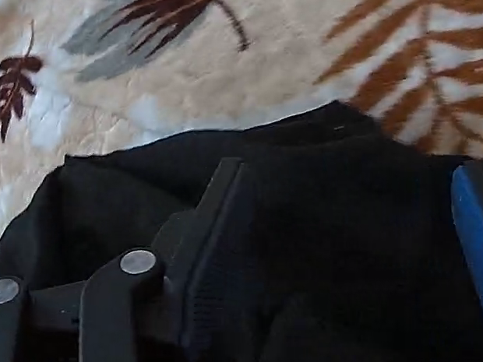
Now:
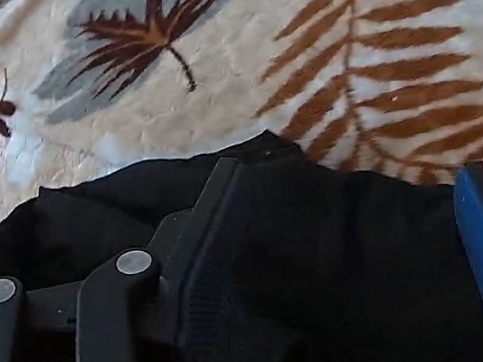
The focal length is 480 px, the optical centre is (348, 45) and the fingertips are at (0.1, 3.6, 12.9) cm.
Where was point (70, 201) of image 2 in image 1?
[100, 173]
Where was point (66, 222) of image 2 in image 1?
[96, 195]
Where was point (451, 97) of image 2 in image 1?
out of view
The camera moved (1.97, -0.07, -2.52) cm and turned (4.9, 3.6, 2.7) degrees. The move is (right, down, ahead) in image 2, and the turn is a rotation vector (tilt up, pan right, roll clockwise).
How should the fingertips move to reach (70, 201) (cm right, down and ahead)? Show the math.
Same point in image 1: (100, 173)
Lens distortion: too large to triangulate
Depth ≈ 17.4 cm
Right of the camera ≈ -12.0 cm
Down from the camera ≈ 6.7 cm
Offset = (right, down, depth) − fingertips = (-12.0, 6.7, 17.4) − (0.1, 3.6, 12.9) = (-12.1, 3.1, 4.5) cm
Would closing now pinch that exact spot? no
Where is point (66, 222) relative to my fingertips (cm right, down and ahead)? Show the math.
Same point in image 1: (96, 195)
Lens distortion: too large to triangulate
Depth ≈ 16.6 cm
Right of the camera ≈ -11.8 cm
Down from the camera ≈ 7.4 cm
Offset = (right, down, depth) − fingertips = (-11.8, 7.4, 16.6) − (0.1, 3.6, 12.9) = (-11.9, 3.8, 3.7) cm
Would closing now pinch that exact spot? no
